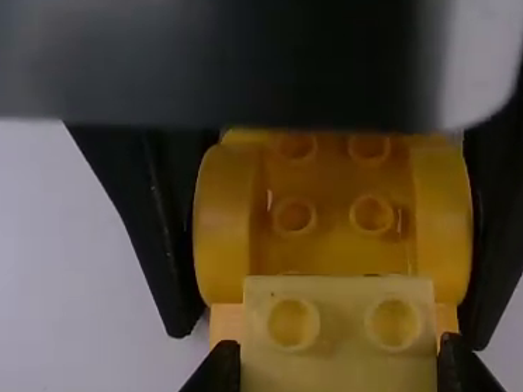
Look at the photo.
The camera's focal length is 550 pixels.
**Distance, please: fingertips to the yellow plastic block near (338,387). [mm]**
9 millimetres.

